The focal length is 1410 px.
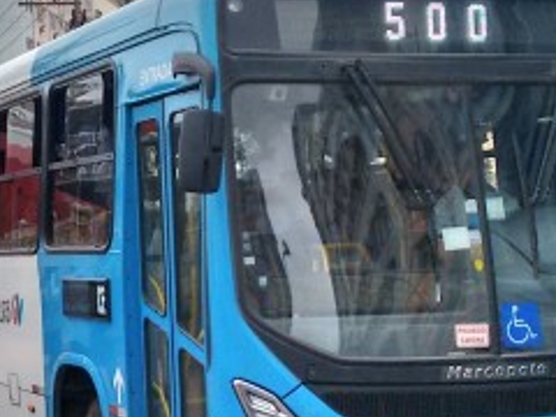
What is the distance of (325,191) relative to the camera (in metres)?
6.43

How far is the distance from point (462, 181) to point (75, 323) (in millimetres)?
2849

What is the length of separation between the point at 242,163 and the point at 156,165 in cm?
96

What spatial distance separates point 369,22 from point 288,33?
0.39 metres

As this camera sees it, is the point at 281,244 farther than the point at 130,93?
No

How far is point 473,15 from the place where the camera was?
269 inches

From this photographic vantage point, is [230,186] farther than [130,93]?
No

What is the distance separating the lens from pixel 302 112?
6.53 meters

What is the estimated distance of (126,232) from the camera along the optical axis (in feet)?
24.7

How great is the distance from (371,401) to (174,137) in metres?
1.77

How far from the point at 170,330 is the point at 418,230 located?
4.62ft

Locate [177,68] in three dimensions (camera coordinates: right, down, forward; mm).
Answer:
(-465, -646, 6555)

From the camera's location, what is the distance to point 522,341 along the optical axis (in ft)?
20.8

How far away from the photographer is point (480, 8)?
6846 millimetres

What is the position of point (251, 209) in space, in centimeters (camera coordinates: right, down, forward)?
(-12, 1, 641)

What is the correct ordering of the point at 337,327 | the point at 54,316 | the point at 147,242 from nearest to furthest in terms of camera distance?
the point at 337,327 < the point at 147,242 < the point at 54,316

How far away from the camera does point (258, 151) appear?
6.47m

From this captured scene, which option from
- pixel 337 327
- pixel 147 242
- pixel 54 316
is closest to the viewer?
pixel 337 327

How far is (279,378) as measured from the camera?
242 inches

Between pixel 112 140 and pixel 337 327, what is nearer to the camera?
pixel 337 327

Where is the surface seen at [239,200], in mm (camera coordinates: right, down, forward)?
(-173, -36, 6405)

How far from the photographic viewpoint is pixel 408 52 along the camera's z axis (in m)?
6.65

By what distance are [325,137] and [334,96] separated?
203mm
